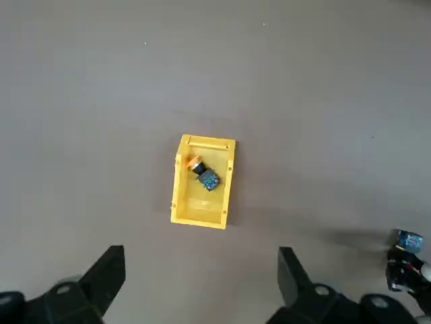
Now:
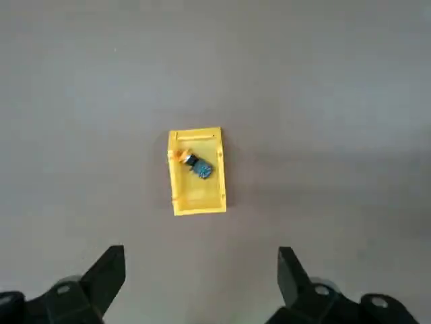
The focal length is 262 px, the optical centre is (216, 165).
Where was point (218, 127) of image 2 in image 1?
[233, 139]
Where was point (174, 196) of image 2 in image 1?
[173, 202]
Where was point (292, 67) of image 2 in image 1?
[321, 91]
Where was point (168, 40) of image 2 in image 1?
[198, 43]
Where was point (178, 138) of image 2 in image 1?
[190, 143]
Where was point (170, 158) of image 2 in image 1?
[178, 162]
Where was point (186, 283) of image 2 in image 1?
[171, 295]
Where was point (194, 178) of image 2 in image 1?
[199, 188]
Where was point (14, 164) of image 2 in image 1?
[23, 140]
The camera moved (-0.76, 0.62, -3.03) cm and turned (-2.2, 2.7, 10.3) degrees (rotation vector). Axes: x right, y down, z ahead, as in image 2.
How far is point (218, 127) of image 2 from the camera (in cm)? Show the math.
In image 1: (233, 139)
Lens distortion: small
Without the rotation = (233, 139) rotated by (2.2, -2.7, -10.3) degrees = (215, 127)
Disparity in x = 215 - 218 = -3 px, too small to triangulate
Depth by eye ≈ 58.9 cm
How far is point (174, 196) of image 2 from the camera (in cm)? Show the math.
In image 1: (173, 202)
Lens distortion: small
Without the rotation = (173, 202) rotated by (2.2, -2.7, -10.3) degrees = (167, 200)
Disparity in x = 167 - 174 = -7 px, too small to triangulate
Depth by eye ≈ 56.2 cm
